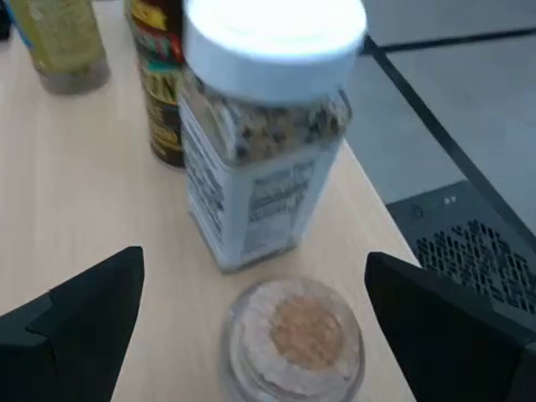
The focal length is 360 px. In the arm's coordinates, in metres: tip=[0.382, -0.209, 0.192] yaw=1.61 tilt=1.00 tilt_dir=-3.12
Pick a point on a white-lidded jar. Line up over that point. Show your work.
White-lidded jar: at (267, 133)
Where the gripper would land: (245, 322)
Offset right in the picture ≈ 0.001 m
Offset up in the picture ≈ 0.022 m
Picture right, in the arm's axes = (cos(yaw), sin(yaw)) = (cos(1.61), sin(1.61)) = (-0.039, 0.999)
Picture up, in the arm's axes = (-sin(yaw), cos(yaw)) = (-0.999, -0.039)
Move = offset right × picture right + offset up × picture up = 0.001 × (-0.039, 0.999) + 0.022 × (-0.999, -0.039) = (-0.022, 0.000) m
New position = tip + move = (0.382, -0.209) + (-0.022, 0.000) = (0.360, -0.209) m
Distance to move = √((-0.022)² + 0.000²) = 0.022 m
Lined up already (within 0.02 m)? 0.022 ≥ 0.02, so no
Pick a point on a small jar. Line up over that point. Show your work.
Small jar: at (294, 333)
Where the gripper would land: (245, 322)
Offset right in the picture ≈ 0.007 m
Offset up in the picture ≈ -0.022 m
Picture right, in the arm's axes = (cos(yaw), sin(yaw)) = (cos(1.61), sin(1.61)) = (-0.039, 0.999)
Picture up, in the arm's axes = (-sin(yaw), cos(yaw)) = (-0.999, -0.039)
Move = offset right × picture right + offset up × picture up = 0.007 × (-0.039, 0.999) + (-0.022) × (-0.999, -0.039) = (0.022, 0.008) m
New position = tip + move = (0.382, -0.209) + (0.022, 0.008) = (0.404, -0.201) m
Distance to move = √(0.022² + 0.008²) = 0.023 m
Lined up already (within 0.02 m)? 0.023 ≥ 0.02, so no
